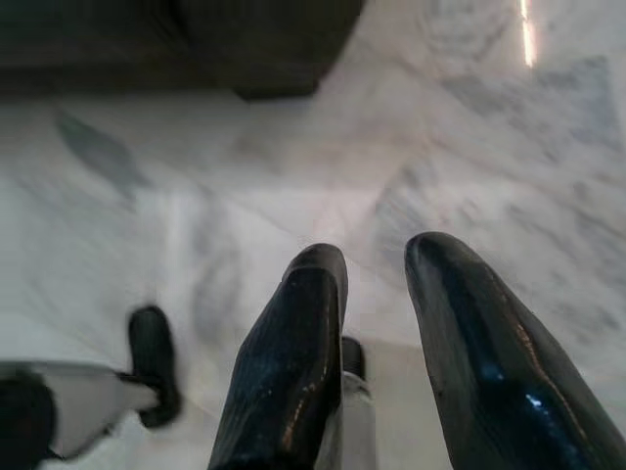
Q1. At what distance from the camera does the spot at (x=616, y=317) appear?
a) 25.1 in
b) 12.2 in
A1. a)

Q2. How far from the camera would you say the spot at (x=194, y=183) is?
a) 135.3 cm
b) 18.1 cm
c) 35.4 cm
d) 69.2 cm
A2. d)

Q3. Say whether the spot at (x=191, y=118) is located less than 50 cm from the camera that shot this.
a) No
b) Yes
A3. a)

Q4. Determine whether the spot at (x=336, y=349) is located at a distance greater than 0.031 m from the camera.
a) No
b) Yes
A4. b)

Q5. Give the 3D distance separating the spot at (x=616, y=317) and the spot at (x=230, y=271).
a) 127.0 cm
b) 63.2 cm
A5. b)

